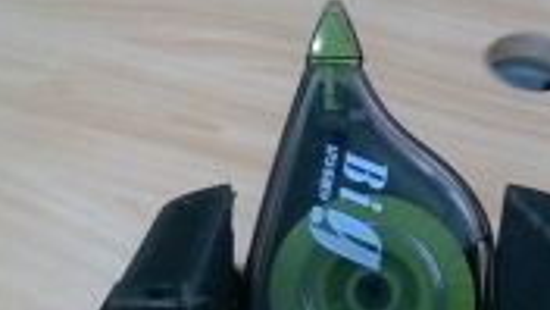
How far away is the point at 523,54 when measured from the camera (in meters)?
0.380

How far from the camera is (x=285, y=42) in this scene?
1.304ft

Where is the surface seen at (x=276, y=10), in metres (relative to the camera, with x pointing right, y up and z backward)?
(0.002, 0.086, -0.418)

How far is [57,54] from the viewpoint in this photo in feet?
1.326

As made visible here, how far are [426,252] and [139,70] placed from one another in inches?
12.53

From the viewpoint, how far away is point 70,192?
331 mm

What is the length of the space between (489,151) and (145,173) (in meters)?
0.168

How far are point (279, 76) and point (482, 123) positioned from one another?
0.111 meters

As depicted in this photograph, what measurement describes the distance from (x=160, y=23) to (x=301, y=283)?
0.347 m

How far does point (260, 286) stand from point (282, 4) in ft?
1.139

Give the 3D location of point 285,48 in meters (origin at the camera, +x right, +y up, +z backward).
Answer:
(0.007, 0.060, -0.393)

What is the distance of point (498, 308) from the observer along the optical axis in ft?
0.312

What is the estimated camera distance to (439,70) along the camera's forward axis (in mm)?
372

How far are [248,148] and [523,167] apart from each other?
134mm

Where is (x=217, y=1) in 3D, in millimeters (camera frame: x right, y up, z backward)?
(-35, 93, -429)

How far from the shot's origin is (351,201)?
0.094 metres

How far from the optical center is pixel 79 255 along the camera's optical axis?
30.5 centimetres

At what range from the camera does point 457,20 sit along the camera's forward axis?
1.314 feet
